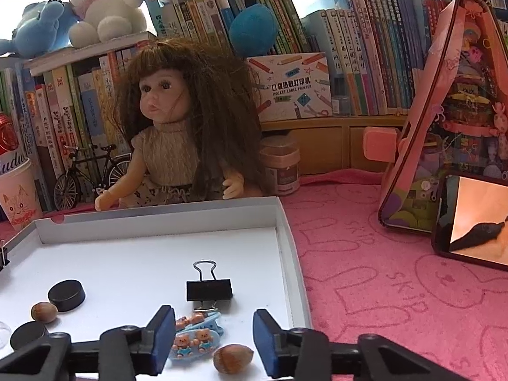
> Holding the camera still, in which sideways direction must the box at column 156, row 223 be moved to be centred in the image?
right
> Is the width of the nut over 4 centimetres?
no
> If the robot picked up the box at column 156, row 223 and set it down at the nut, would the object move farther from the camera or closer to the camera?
closer
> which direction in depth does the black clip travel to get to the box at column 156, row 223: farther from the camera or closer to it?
farther
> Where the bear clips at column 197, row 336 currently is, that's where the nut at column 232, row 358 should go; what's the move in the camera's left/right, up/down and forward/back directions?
left: 2.1 centimetres; up: 0.6 centimetres; forward: 2.2 centimetres
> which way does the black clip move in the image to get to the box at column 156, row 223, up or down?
up
